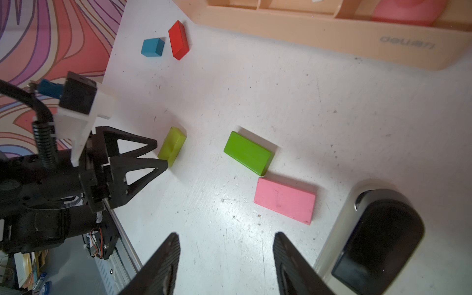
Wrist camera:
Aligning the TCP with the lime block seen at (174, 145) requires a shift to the left.
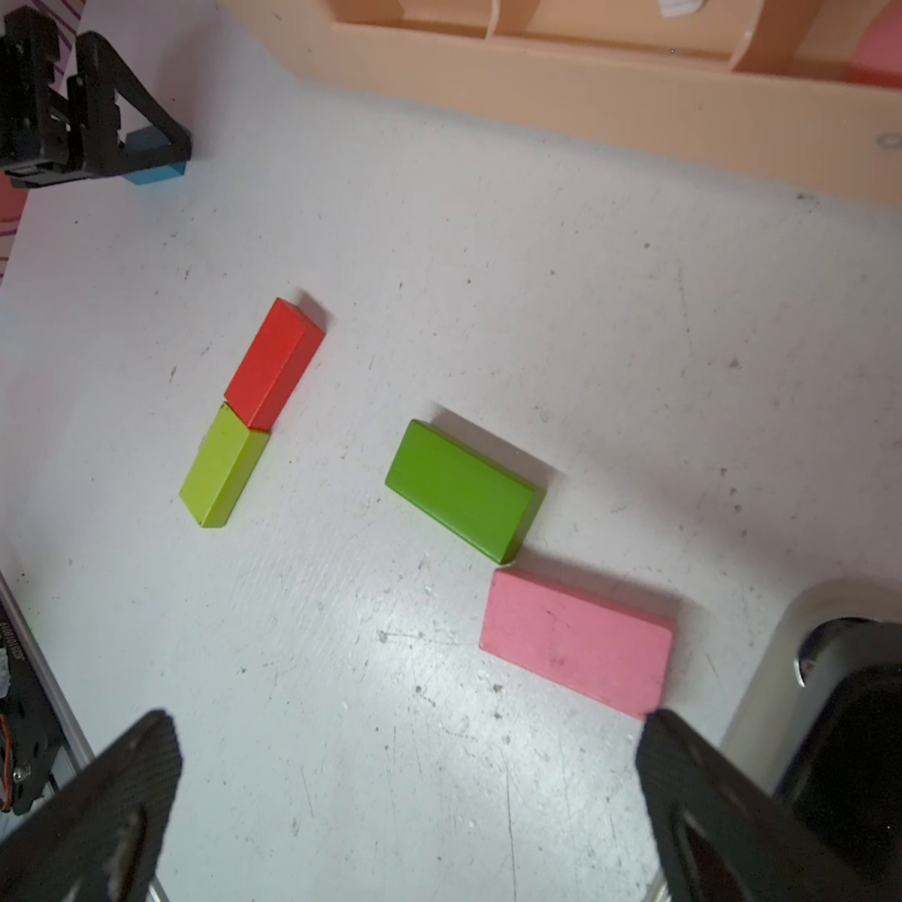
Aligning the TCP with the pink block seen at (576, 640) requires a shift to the right.
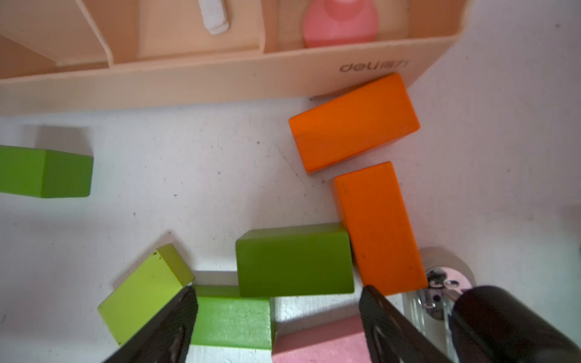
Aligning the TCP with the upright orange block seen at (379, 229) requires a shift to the right.
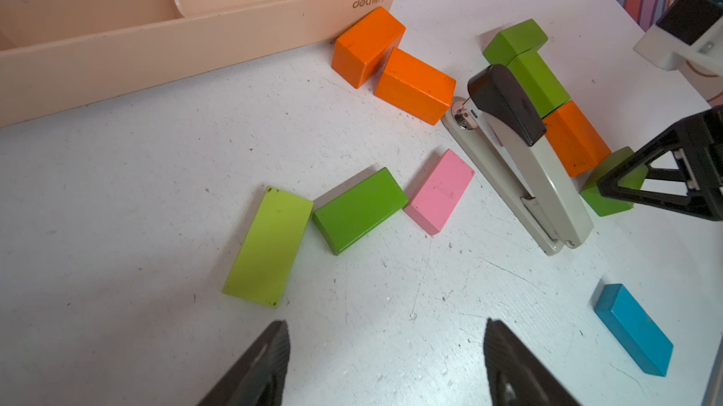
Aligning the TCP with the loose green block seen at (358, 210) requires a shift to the left.
